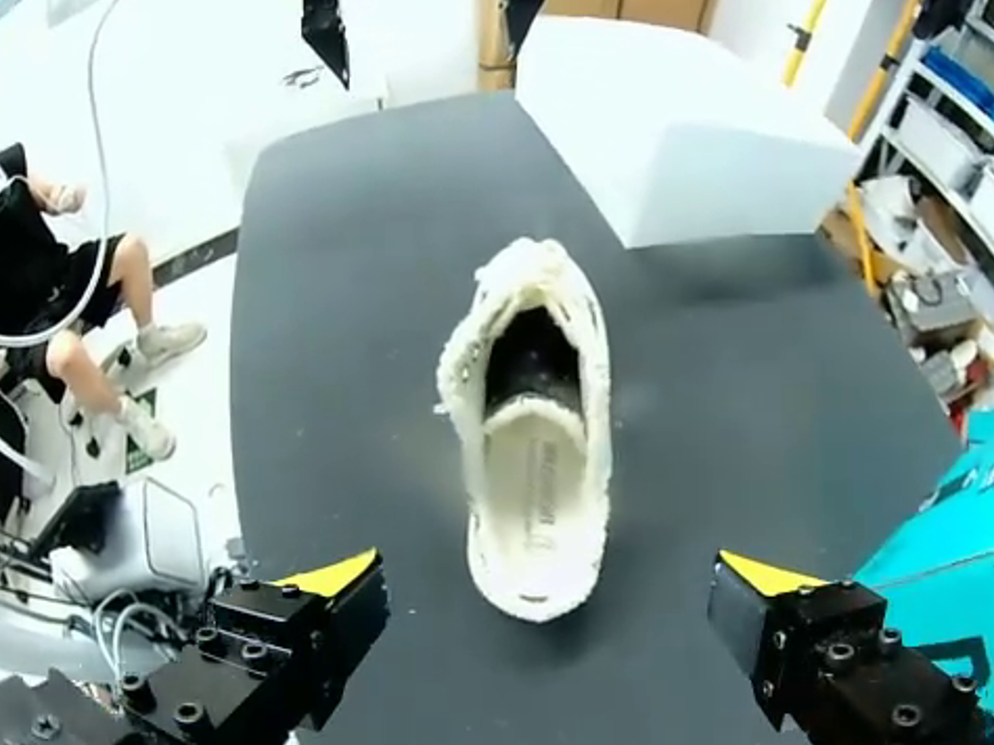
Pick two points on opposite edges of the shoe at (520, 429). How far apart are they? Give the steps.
True span ≈ 7.7 cm
Edges: (455, 431), (610, 428)
Span in the image = √((610 - 455)² + (431 - 428)²) = 155 px
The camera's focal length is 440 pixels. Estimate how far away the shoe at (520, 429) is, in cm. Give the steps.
Distance from the camera = focal length × true span / span in the image = 440 × 7.7 / 155 = 21.9 cm
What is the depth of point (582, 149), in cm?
42.1
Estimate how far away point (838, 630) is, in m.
0.06
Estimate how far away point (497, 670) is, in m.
0.23
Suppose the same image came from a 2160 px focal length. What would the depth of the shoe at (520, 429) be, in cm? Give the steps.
Distance from the camera = focal length × true span / span in the image = 2160 × 7.7 / 155 = 107.3 cm
